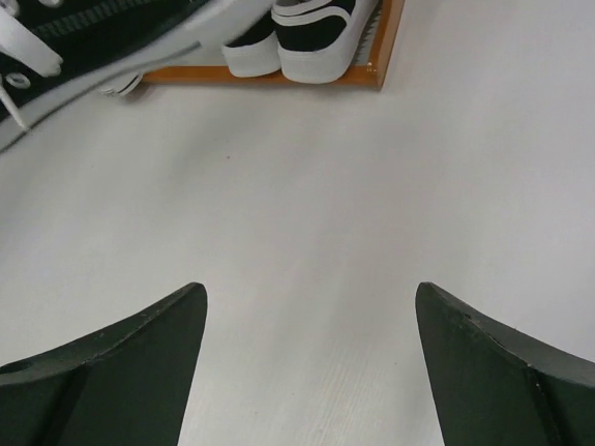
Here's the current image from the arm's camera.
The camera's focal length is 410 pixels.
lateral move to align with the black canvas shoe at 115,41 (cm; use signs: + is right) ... -12.2
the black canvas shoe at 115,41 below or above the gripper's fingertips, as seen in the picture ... above
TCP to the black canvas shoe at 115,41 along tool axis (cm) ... 17.1
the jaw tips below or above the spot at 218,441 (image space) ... above
